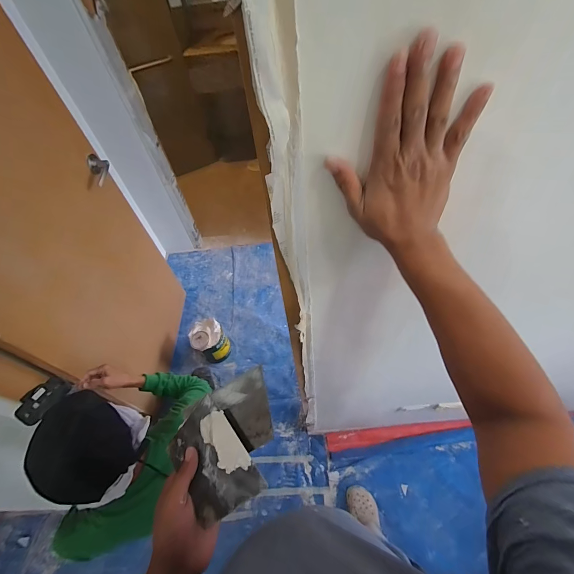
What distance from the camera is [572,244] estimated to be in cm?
157.6

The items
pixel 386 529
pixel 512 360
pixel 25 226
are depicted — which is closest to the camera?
pixel 512 360

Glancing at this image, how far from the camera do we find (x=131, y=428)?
0.63 m

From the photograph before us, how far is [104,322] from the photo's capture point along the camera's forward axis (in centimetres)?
108.5

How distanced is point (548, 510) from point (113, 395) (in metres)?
1.36

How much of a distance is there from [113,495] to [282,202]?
684 mm

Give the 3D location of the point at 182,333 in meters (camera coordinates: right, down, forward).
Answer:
(-0.617, 0.276, 1.764)

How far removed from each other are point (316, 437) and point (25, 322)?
47.00 inches

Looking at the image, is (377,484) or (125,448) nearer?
(125,448)

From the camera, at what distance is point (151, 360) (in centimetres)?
132.2

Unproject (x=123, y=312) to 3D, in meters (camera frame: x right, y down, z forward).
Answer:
(-0.631, 0.100, 1.154)

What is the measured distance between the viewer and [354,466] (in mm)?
1348

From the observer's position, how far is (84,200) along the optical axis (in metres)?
1.09

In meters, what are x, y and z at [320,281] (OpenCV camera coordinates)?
(0.052, -0.009, 0.465)

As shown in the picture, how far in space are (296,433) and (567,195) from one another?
6.138 ft

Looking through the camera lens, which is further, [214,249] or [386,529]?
[214,249]

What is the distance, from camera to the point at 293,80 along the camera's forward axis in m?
0.24

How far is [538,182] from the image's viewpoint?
1.69 m

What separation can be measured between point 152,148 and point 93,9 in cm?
52.6

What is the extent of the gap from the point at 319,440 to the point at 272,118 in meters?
1.43

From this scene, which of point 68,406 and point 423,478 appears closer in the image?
point 68,406

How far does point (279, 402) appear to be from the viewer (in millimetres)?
1531

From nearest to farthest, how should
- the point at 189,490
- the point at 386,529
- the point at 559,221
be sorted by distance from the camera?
1. the point at 189,490
2. the point at 386,529
3. the point at 559,221
